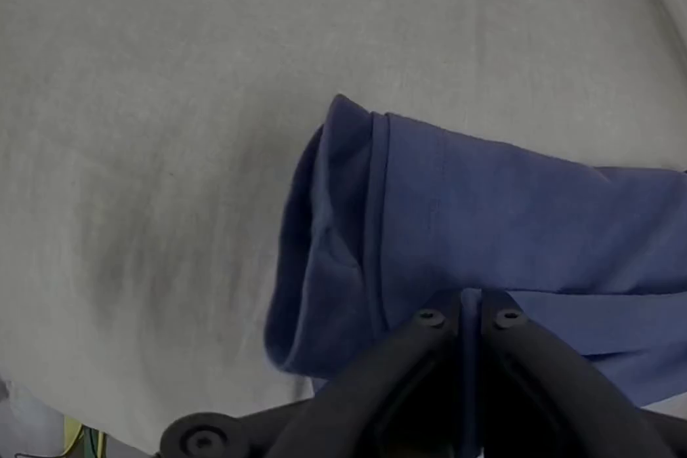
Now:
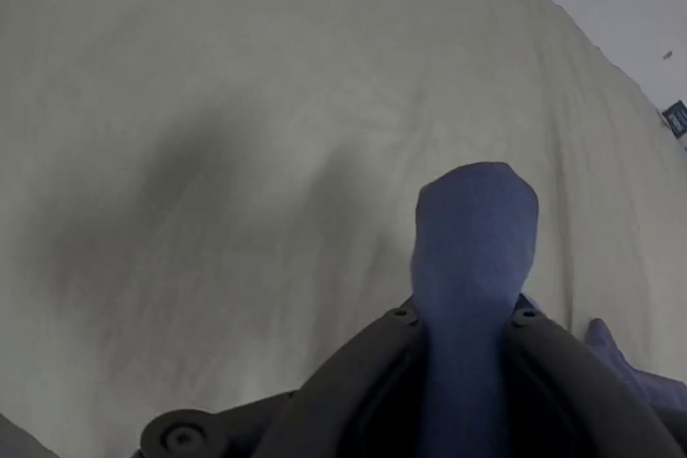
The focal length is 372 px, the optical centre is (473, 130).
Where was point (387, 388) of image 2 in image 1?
on the gripper
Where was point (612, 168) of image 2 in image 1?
out of view
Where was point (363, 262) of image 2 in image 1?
[481, 110]
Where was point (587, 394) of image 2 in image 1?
on the gripper
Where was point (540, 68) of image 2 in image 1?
out of view
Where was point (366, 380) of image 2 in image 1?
on the gripper
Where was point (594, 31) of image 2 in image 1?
out of view
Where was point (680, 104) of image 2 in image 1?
out of view
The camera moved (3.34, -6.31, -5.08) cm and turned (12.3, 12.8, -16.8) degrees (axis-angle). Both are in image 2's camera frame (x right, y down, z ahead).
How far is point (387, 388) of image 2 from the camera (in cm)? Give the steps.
Same point in image 1: it moves with the camera, so can't triangulate
Depth by eye ≈ 6.2 cm
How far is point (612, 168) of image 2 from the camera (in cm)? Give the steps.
Same point in image 1: out of view, so can't triangulate
Depth by eye ≈ 63.6 cm
